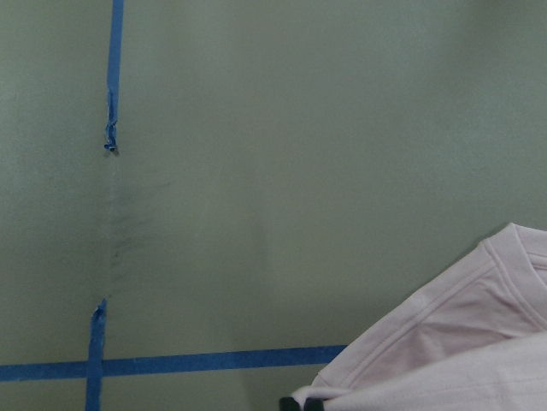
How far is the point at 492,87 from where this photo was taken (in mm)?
283

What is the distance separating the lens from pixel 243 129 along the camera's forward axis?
29.1 cm

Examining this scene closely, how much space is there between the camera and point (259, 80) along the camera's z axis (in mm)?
302

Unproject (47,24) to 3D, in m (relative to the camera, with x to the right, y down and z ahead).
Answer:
(-0.191, -0.155, 0.334)

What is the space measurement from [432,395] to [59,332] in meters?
0.230

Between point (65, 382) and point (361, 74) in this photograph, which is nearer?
point (65, 382)

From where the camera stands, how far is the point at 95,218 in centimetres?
28.1

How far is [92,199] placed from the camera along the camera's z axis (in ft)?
0.937

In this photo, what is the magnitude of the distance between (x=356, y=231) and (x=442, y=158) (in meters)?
0.078

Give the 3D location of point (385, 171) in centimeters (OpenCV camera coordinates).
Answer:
(7.7, -2.5, 27.2)

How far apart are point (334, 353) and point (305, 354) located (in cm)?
1.8

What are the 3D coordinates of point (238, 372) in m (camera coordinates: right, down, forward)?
(-0.022, 0.102, 0.245)

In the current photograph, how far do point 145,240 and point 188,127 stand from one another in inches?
3.48

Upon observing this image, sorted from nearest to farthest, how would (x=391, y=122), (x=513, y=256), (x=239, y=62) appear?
1. (x=513, y=256)
2. (x=391, y=122)
3. (x=239, y=62)

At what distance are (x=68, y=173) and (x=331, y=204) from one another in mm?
193

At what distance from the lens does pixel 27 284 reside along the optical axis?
0.892ft

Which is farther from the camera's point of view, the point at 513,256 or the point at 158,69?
the point at 158,69

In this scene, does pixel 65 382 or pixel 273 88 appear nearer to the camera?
pixel 65 382

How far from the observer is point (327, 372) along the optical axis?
23.8 cm

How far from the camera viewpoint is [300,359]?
0.799ft

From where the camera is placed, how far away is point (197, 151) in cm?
28.9

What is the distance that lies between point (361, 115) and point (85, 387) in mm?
258

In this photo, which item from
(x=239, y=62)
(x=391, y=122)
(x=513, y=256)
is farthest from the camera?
(x=239, y=62)
